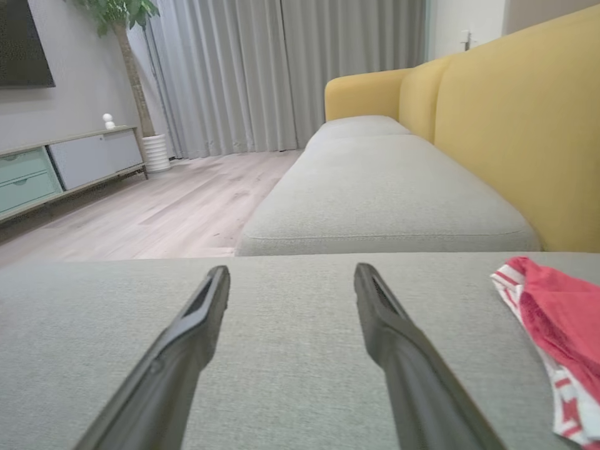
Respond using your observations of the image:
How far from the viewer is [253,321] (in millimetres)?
277

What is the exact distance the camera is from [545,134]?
0.56 metres

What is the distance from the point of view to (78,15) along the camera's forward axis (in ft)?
8.71

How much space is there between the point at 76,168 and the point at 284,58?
7.496 ft

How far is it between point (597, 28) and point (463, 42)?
5.841 feet

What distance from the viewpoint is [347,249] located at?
548mm

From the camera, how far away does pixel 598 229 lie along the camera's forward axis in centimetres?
46.1

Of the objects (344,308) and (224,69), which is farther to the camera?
(224,69)

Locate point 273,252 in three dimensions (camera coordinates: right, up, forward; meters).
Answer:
(-0.050, -0.052, 0.574)

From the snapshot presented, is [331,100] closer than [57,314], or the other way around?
[57,314]

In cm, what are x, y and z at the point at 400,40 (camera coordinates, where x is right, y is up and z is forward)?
(96.4, 177.7, 312.2)

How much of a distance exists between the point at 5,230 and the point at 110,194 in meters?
0.79

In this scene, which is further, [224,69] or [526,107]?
[224,69]

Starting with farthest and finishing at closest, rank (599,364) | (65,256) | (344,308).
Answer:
1. (65,256)
2. (344,308)
3. (599,364)

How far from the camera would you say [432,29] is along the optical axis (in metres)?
2.77

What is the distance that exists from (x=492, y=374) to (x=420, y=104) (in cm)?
164.7

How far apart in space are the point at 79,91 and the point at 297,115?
208.0cm

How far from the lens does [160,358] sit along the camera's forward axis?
0.07 meters

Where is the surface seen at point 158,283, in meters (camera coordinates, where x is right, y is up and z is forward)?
(-0.177, -0.073, 0.371)

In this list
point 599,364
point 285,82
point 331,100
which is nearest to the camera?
point 599,364

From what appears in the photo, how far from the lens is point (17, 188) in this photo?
1.77 metres

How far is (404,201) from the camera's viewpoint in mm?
611

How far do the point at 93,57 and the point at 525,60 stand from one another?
3.39 metres
